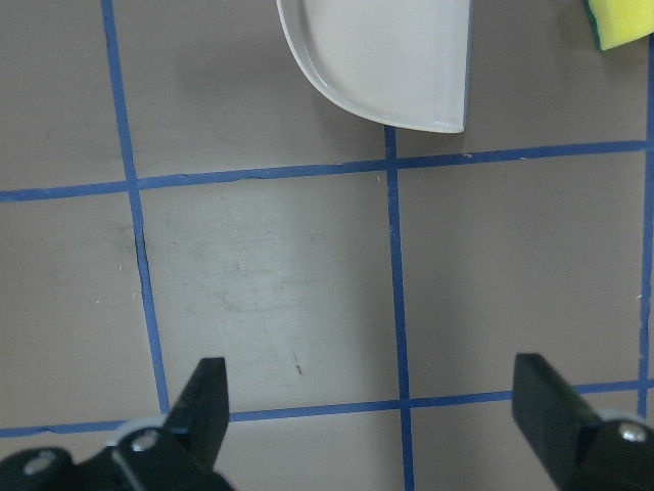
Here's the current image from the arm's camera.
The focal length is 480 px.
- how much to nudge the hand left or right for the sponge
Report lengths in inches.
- Right: 8.7 inches
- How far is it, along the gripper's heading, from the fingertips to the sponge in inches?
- 11.2 inches
